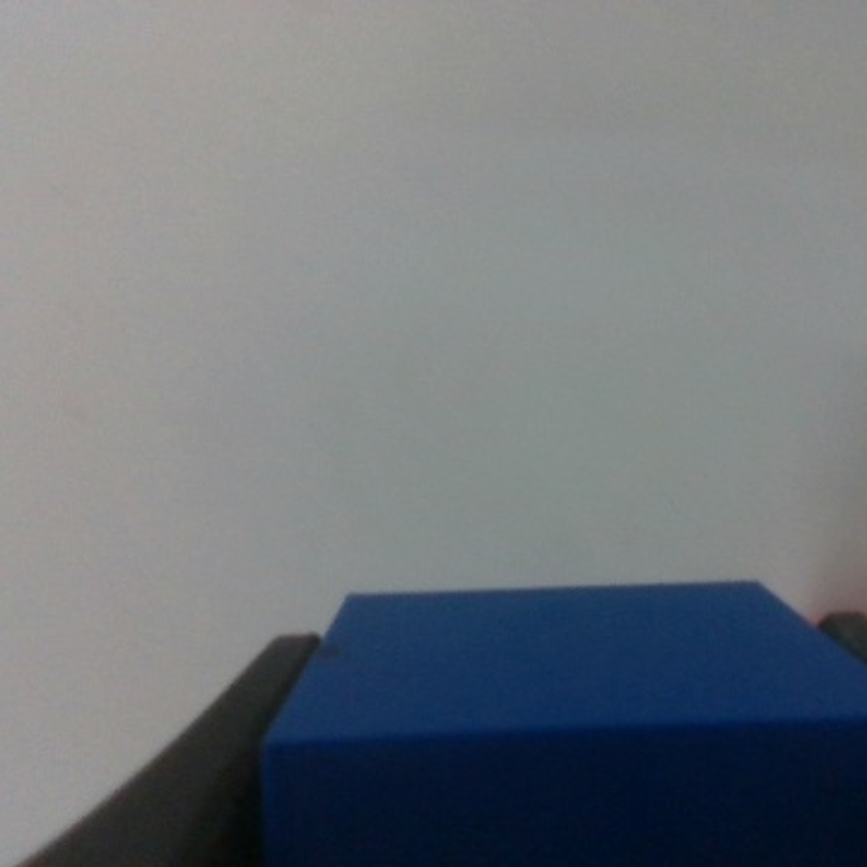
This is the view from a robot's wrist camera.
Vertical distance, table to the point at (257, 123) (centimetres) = 0.0
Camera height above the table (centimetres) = 33.8
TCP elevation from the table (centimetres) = 21.7
